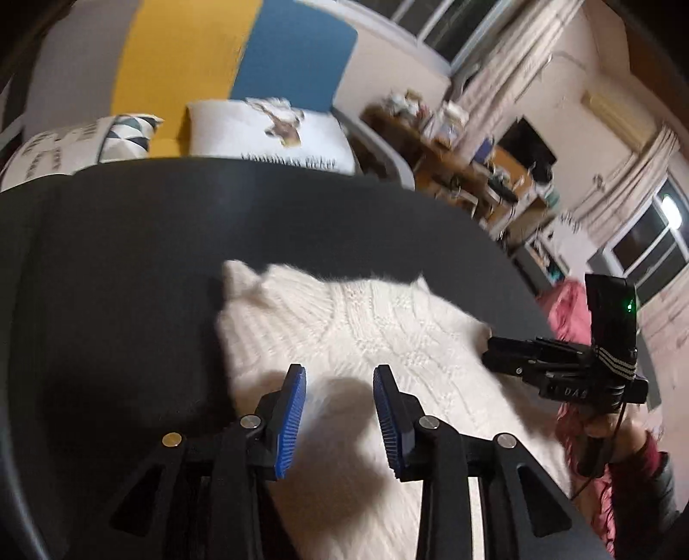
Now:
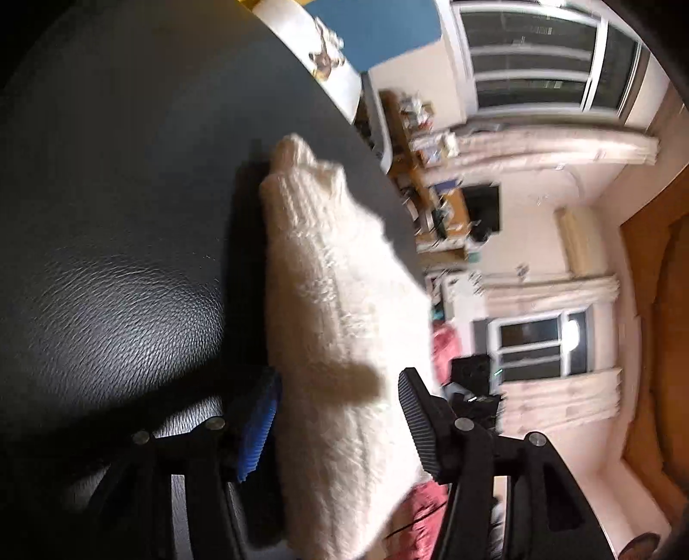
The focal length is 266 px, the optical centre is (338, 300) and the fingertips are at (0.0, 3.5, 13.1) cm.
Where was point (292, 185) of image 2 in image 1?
[230, 324]
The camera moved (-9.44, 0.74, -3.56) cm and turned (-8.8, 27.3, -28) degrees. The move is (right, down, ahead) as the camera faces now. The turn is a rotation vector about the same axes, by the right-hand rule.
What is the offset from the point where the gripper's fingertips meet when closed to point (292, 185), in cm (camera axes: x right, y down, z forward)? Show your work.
Match in image 1: (230, 324)
Lens distortion: small
Without the rotation = (230, 324) rotated by (8.8, -27.3, 28) degrees = (44, 168)
Disparity in x = 44 − 292 = -248 px
Pixels from centre = 44 − 338 = -294 px
Depth = (focal length × move right − pixels from centre × move ahead) / disparity = (266 × (-9.44) − (-294) × (-3.56)) / (-248) = (-2511.04 − 1046.64) / (-248) = -3557.68 / (-248) = 14.3 cm
Right of the camera ≈ -2.7 cm
Down from the camera ≈ -6.7 cm
Offset = (right, down, depth) − fingertips = (-2.7, -6.7, 14.3) − (0.0, 3.5, 13.1) = (-2.7, -10.2, 1.2) cm
Between the fingers? no
